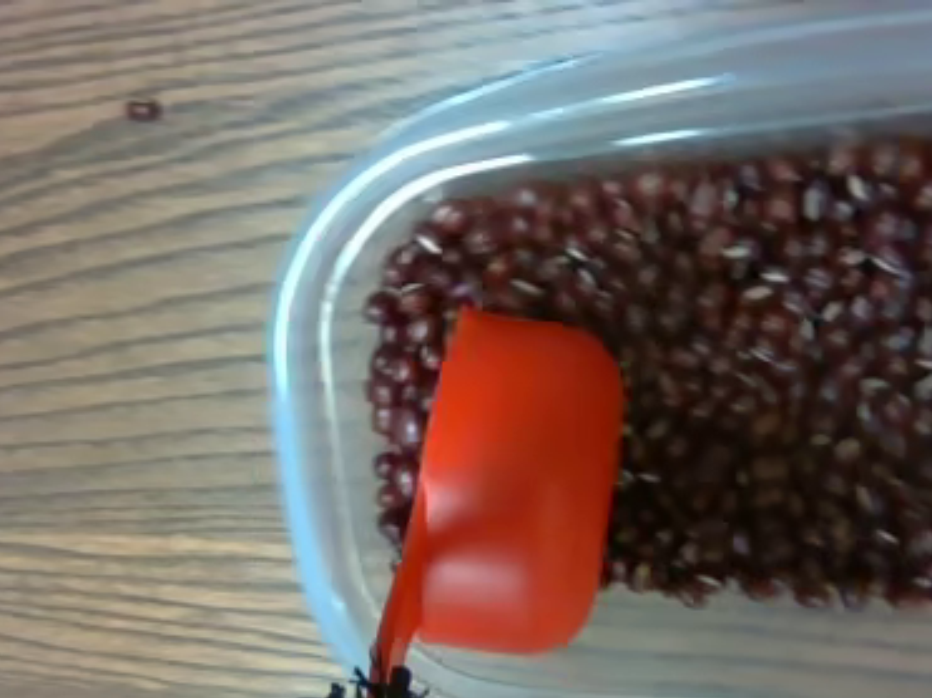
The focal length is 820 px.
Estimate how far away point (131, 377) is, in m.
0.231
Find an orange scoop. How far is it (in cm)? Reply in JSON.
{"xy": [498, 568], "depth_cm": 14.0}
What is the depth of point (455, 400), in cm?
14.4
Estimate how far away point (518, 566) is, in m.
0.140
